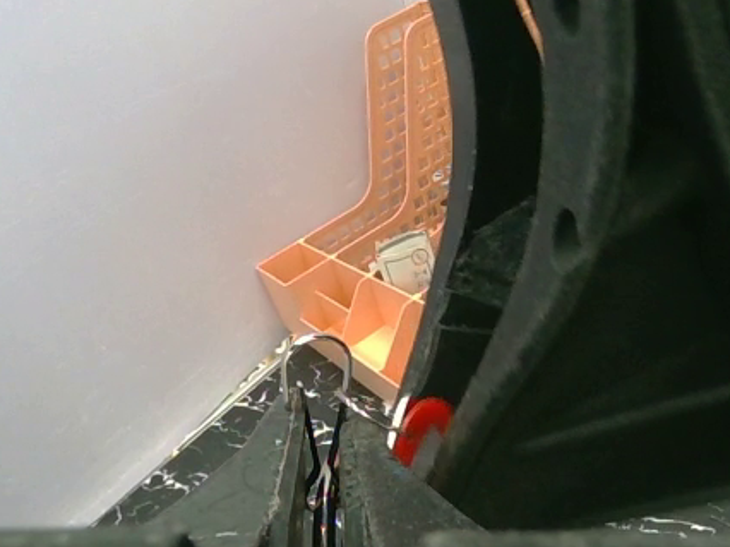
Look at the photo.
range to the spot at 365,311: 70.1cm
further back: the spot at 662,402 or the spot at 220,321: the spot at 220,321
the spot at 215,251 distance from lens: 75.3cm
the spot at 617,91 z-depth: 9.3cm
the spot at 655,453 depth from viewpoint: 12.7cm
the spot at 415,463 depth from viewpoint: 14.9cm
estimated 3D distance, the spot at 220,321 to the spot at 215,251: 8.1cm
